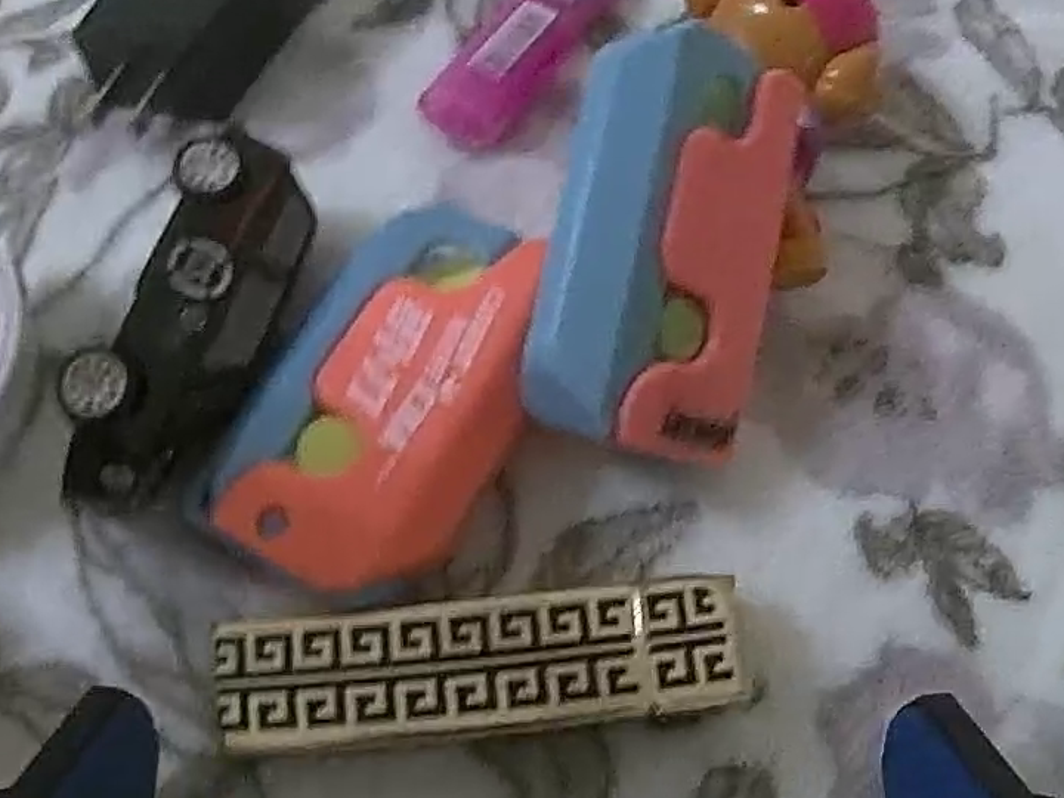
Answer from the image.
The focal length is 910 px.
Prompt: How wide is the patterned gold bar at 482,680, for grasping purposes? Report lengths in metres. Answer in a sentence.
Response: Width-wise, the patterned gold bar at 482,680 comes in at 0.020 m.

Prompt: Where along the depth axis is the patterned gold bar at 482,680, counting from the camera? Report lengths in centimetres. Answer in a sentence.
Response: In this image, the depth of the patterned gold bar at 482,680 is roughly 12.8 cm.

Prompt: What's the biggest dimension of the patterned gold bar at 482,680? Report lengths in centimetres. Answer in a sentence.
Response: In the real world, the longest dimension of the patterned gold bar at 482,680 is about 7.9 cm.

